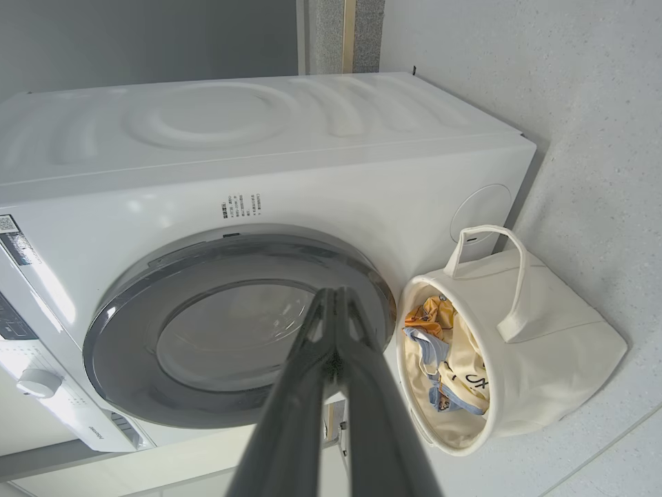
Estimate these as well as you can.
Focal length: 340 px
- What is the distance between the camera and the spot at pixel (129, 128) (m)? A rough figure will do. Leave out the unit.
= 0.47
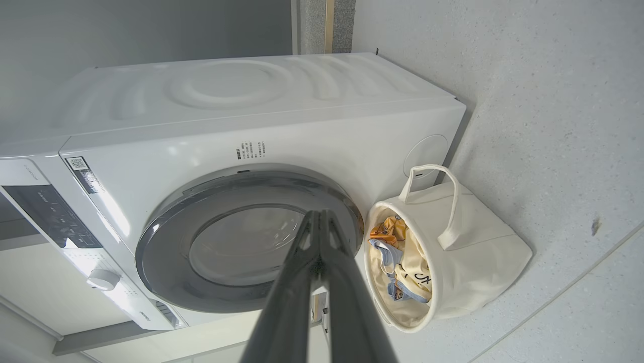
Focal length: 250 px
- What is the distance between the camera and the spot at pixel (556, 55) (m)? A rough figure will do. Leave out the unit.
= 0.36
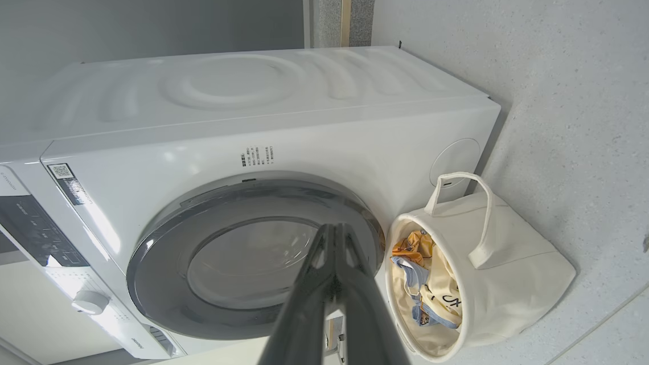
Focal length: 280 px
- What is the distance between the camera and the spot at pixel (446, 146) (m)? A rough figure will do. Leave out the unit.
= 0.50
